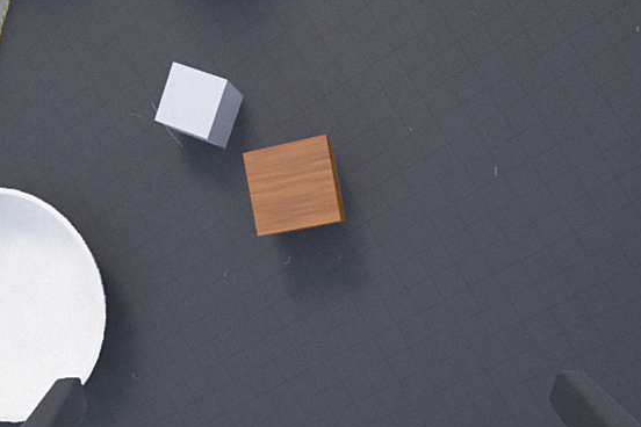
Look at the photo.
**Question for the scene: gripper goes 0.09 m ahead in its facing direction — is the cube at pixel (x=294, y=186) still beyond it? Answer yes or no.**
Yes

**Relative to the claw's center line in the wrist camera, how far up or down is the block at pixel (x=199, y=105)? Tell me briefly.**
It's 0.026 m up.

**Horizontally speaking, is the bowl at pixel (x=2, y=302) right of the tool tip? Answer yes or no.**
No

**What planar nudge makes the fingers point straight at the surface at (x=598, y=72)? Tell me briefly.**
I'd say 0.162 m to the right and 0.043 m up.

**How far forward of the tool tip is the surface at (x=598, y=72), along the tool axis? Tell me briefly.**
About 0.186 m along the axis.

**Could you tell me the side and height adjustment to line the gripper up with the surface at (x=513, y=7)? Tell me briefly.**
0.121 m to the right and 0.073 m up.

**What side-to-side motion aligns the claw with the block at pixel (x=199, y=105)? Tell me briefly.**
From here, 0.048 m to the left.

